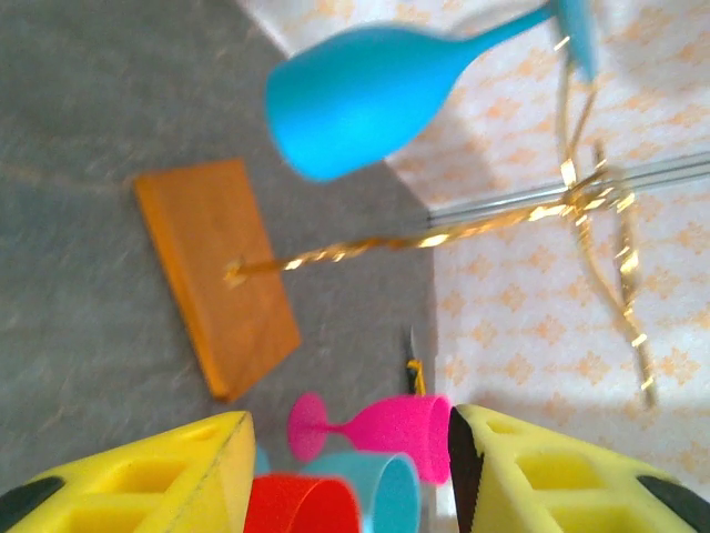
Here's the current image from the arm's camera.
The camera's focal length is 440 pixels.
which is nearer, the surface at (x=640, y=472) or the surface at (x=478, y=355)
The surface at (x=640, y=472)
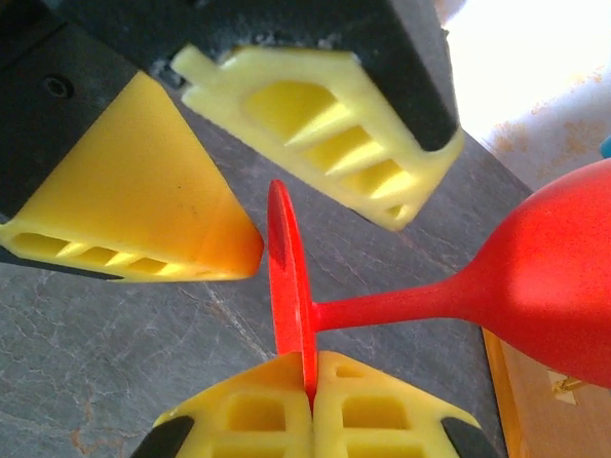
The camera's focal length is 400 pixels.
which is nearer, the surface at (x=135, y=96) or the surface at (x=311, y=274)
The surface at (x=135, y=96)
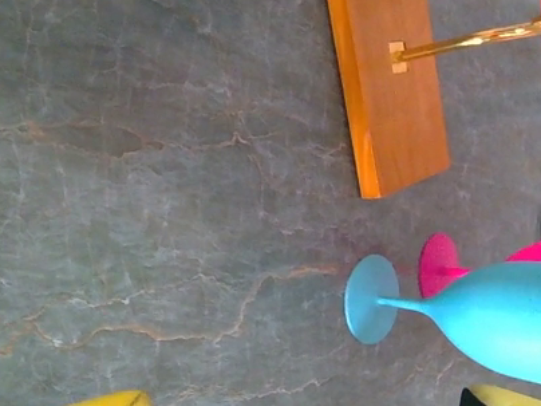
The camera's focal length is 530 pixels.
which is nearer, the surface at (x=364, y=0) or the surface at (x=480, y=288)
The surface at (x=480, y=288)
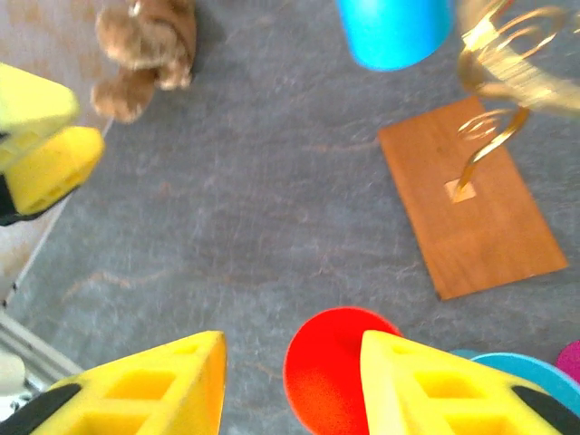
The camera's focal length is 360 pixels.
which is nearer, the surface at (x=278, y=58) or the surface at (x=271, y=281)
The surface at (x=271, y=281)
